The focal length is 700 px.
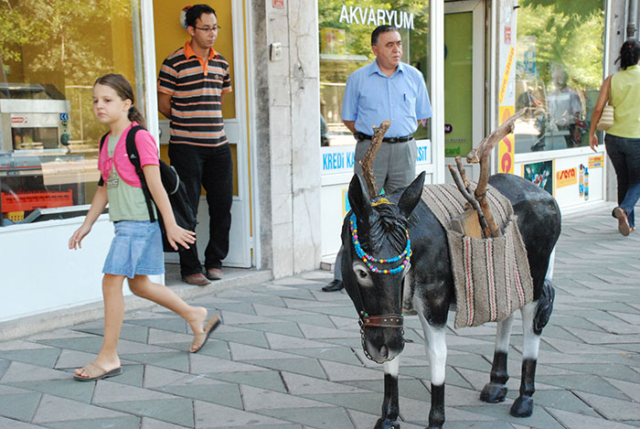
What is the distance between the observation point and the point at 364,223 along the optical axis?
287 centimetres

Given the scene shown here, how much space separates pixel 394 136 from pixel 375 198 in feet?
9.18

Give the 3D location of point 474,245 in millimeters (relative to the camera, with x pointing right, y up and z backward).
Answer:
(703, -141, -3188)

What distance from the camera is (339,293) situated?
626cm

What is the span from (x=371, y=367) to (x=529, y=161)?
22.4 feet

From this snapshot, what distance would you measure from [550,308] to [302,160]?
3646mm

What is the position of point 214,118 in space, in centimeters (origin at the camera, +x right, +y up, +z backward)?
(-95, 86, -629)

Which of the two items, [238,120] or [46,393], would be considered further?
[238,120]

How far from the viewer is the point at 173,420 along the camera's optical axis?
361cm

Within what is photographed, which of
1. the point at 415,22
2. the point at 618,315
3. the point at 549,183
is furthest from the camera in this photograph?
the point at 549,183

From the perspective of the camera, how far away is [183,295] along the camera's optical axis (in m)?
6.03

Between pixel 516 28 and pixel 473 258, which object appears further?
pixel 516 28

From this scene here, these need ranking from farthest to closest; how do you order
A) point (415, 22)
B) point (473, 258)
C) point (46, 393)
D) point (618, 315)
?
point (415, 22)
point (618, 315)
point (46, 393)
point (473, 258)

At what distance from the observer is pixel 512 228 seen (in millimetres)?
3393

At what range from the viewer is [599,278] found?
6.80m

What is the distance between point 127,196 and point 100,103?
0.56 meters

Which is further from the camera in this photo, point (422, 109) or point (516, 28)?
point (516, 28)

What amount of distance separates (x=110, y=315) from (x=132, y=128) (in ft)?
3.68

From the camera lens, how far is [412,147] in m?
5.92

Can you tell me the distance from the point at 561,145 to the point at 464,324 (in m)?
8.77

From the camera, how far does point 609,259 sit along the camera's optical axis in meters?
7.67

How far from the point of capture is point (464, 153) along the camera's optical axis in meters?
9.92

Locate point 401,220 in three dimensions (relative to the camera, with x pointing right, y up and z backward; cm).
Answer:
(34, -3, -292)
